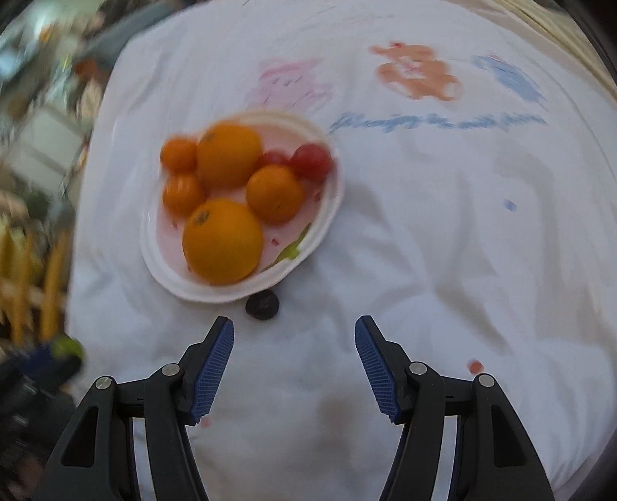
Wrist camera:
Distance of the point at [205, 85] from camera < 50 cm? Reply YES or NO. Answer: YES
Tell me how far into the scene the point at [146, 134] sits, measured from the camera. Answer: Maybe 0.277 m.
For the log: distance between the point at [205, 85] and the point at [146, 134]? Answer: Somewhere around 0.115 m.
